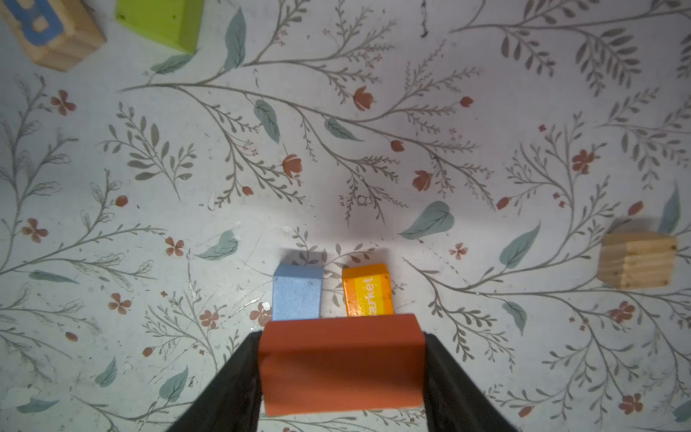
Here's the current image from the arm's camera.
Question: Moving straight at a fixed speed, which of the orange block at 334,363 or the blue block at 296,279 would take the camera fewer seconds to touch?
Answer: The orange block

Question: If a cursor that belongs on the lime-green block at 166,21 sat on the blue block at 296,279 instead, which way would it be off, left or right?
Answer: Right

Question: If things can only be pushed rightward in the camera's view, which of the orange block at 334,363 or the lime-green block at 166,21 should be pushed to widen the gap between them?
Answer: The orange block

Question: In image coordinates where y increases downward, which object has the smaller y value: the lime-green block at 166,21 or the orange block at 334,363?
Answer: The lime-green block

